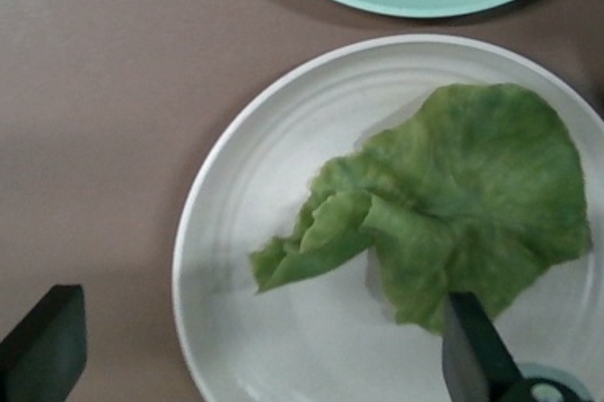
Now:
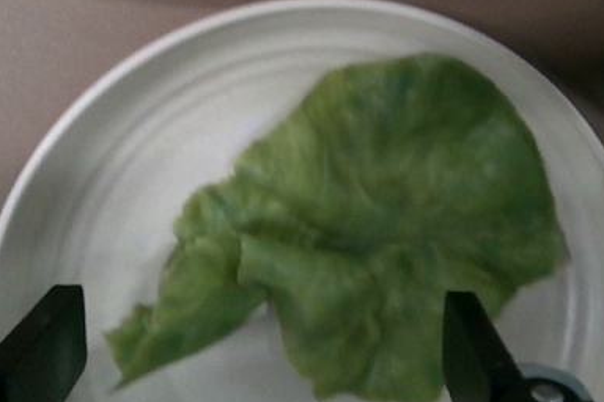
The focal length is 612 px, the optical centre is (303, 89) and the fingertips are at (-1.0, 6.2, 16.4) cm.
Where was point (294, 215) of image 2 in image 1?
[398, 187]
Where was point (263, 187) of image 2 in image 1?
[381, 164]
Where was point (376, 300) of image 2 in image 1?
[449, 257]
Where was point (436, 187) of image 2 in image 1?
[502, 182]
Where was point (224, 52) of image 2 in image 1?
[370, 64]
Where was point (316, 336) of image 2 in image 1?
[408, 274]
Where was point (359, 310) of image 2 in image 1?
[439, 261]
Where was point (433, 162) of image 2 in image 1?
[502, 163]
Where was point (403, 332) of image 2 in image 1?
[465, 282]
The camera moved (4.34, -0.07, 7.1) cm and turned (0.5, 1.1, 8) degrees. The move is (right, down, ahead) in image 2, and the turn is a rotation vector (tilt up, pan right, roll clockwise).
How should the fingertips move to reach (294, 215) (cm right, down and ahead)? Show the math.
In image 1: (398, 187)
Lens distortion: small
Corrected for the turn = (398, 187) rotated by (-0.5, -1.1, -8) degrees = (399, 179)
Shift in x = 399 - 294 = 105 px
Pixels from centre = 399 - 303 = 96 px
Depth = (focal length * move right - pixels from centre * move ahead) / shift = (612 * 4.34 - 96 * 7.1) / 105 = (2656.08 - 681.6) / 105 = 1974.48 / 105 = 18.8 cm
Right of the camera = (x - centre x) * depth / focal length = (294 - 303) * 18.8 / 612 = -0.3 cm
Down from the camera = (y - centre y) * depth / focal length = (215 - 89) * 18.8 / 612 = 3.9 cm
Offset = (right, down, depth) - fingertips = (-0.3, 3.9, 18.8) - (-1.0, 6.2, 16.4) = (0.7, -2.3, 2.4) cm
Between the fingers? no
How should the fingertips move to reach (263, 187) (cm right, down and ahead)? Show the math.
In image 1: (381, 164)
Lens distortion: small
Corrected for the turn = (381, 164) rotated by (-0.5, -1.1, -8) degrees = (379, 158)
Shift in x = 379 - 263 = 116 px
Pixels from centre = 379 - 303 = 76 px
Depth = (focal length * move right - pixels from centre * move ahead) / shift = (612 * 4.34 - 76 * 7.1) / 116 = (2656.08 - 539.6) / 116 = 2116.48 / 116 = 18.2 cm
Right of the camera = (x - centre x) * depth / focal length = (263 - 303) * 18.2 / 612 = -1.2 cm
Down from the camera = (y - centre y) * depth / focal length = (187 - 89) * 18.2 / 612 = 2.9 cm
Offset = (right, down, depth) - fingertips = (-1.2, 2.9, 18.2) - (-1.0, 6.2, 16.4) = (-0.2, -3.3, 1.8) cm
Between the fingers? no
